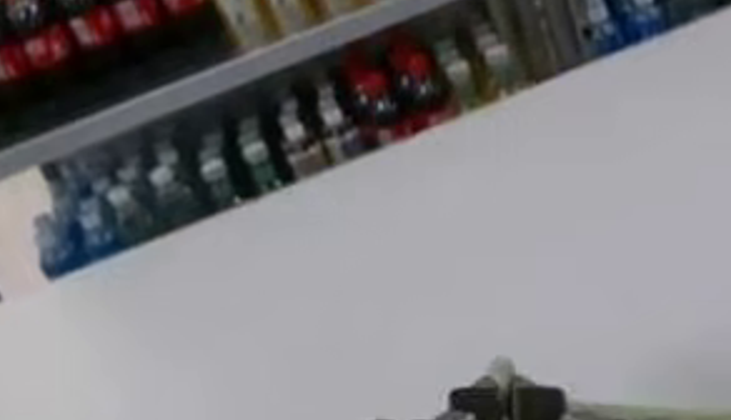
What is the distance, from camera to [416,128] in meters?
1.354

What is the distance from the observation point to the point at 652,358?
0.352 metres

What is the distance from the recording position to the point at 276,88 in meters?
1.535

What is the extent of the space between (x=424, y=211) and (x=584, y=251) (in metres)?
0.128

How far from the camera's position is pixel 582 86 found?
0.595m

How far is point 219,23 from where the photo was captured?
129.3cm

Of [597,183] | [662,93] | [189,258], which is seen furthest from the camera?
[189,258]

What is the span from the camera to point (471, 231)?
1.611 feet

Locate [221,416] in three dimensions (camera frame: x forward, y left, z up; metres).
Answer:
(0.437, 0.072, -0.106)

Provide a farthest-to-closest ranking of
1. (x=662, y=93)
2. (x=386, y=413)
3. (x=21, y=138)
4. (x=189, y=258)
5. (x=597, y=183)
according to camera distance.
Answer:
(x=21, y=138) > (x=189, y=258) > (x=662, y=93) > (x=597, y=183) > (x=386, y=413)

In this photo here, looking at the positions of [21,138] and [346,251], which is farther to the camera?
[21,138]

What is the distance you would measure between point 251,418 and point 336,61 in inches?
44.30

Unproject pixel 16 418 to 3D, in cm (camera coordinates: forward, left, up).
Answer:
(50.9, 20.2, -12.2)

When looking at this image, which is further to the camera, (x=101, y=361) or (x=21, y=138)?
(x=21, y=138)

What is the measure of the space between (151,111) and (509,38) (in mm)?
583

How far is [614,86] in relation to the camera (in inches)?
22.72

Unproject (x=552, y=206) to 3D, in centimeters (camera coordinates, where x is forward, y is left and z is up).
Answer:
(48.2, -11.1, 0.2)

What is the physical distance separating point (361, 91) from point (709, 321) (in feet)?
3.419

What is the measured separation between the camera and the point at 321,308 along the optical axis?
483 mm

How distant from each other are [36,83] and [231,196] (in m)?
0.333

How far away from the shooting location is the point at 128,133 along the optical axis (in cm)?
152.6

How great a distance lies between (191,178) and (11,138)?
0.277m

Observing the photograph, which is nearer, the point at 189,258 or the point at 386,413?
the point at 386,413
